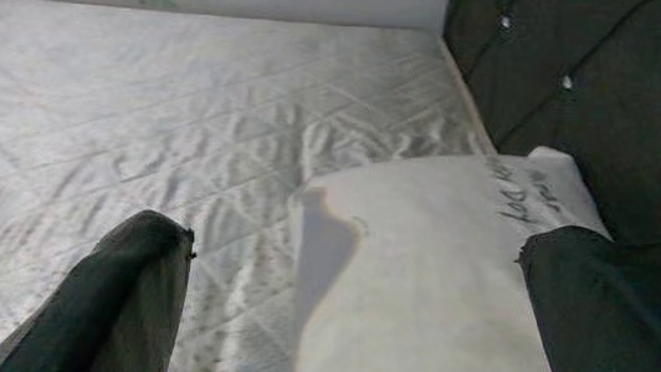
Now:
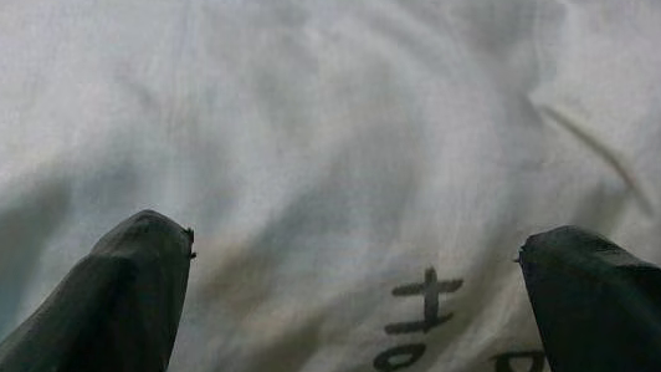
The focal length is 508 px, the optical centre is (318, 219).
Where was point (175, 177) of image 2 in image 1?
out of view
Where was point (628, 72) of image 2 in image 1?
out of view
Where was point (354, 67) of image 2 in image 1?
out of view
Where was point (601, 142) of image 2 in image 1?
out of view
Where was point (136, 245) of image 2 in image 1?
on the gripper
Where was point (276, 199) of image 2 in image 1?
out of view
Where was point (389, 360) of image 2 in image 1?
out of view
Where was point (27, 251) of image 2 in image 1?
out of view
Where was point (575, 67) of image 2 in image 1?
out of view
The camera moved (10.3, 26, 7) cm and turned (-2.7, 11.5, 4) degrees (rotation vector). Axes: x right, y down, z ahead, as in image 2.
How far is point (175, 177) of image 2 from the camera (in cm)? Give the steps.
Same point in image 1: out of view, so can't triangulate
Depth by eye ~ 13.1 cm
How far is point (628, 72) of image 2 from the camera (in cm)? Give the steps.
Same point in image 1: out of view, so can't triangulate
Depth by eye ~ 14.2 cm
